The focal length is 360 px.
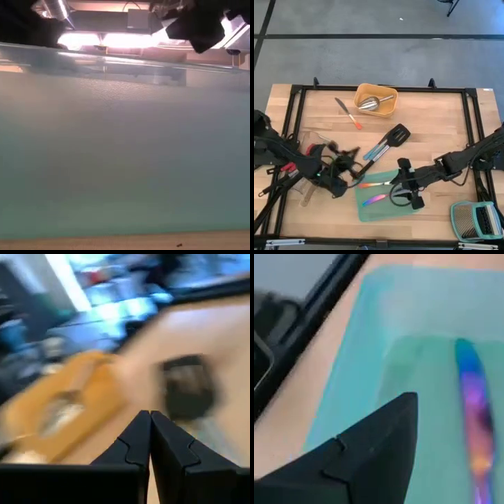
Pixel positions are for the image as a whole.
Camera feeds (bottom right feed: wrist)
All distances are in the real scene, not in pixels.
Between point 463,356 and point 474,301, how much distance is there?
45 mm

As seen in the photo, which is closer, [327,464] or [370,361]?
[327,464]

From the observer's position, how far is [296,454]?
0.274 metres

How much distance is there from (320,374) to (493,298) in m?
0.149

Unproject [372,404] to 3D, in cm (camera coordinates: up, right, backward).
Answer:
(-1.8, -0.3, -28.0)

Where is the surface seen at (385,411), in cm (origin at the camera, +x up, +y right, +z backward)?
(-0.8, 0.2, -9.2)

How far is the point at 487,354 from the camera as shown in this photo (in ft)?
0.922

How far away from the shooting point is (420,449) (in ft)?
0.835

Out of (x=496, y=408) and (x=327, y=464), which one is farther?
(x=496, y=408)

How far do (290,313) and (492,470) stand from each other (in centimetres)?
21.1

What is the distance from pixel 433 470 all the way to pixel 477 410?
0.052 meters

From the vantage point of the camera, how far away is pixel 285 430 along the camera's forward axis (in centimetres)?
28.7

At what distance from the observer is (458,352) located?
0.285 metres

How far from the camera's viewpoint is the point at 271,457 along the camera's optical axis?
0.911ft

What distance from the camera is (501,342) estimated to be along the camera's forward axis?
11.16 inches

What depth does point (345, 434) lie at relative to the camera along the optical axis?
0.266ft

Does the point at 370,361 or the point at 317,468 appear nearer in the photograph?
the point at 317,468
